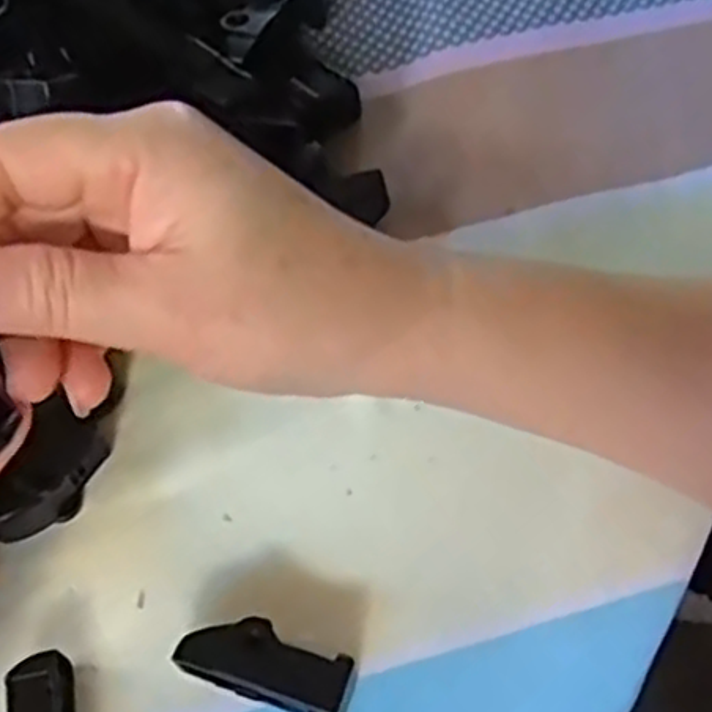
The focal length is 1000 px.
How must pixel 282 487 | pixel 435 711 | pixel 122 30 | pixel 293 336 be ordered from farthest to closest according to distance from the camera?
pixel 122 30 → pixel 282 487 → pixel 435 711 → pixel 293 336

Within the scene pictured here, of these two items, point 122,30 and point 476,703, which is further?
point 122,30

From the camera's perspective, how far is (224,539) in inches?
12.13

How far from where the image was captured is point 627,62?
383 mm

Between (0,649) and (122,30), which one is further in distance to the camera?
(122,30)

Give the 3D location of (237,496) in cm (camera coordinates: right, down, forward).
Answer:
(-3.7, 4.5, 31.4)

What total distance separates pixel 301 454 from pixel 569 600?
3.75 inches

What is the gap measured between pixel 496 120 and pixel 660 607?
193 mm

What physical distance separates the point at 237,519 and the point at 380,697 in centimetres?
7.1

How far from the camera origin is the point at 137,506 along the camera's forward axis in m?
0.313

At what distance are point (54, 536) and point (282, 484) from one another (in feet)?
0.236

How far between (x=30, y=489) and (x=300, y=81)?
17.7 cm

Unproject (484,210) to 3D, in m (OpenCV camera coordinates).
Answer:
(0.047, -0.053, 0.365)

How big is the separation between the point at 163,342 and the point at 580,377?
106mm

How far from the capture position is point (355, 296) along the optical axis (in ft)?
0.759

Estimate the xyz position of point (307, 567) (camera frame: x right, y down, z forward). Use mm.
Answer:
(-15, 65, 304)

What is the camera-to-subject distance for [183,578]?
30.3 centimetres

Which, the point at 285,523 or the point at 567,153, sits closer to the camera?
the point at 285,523

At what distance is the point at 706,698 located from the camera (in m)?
0.482

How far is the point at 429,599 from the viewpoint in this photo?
298 mm

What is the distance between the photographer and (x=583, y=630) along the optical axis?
288mm

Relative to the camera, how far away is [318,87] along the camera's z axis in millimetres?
377

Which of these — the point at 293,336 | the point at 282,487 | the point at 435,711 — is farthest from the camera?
the point at 282,487
